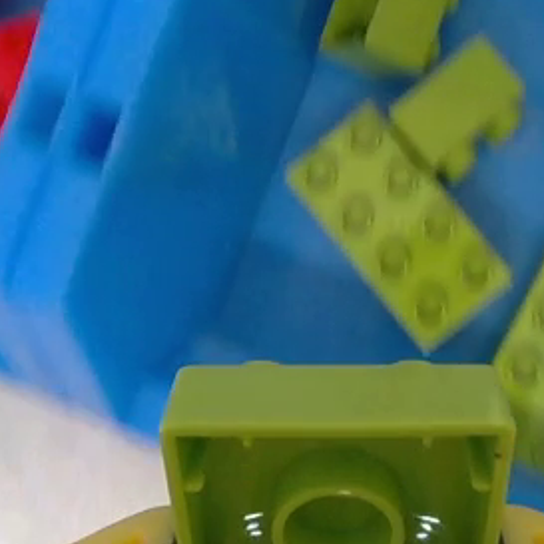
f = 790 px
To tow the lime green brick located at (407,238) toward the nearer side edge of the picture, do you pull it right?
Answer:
Yes
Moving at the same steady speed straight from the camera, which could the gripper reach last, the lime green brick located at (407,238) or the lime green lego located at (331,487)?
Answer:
The lime green brick
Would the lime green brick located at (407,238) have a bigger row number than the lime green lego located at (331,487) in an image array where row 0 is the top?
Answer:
No
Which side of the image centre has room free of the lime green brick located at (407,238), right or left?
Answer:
Left
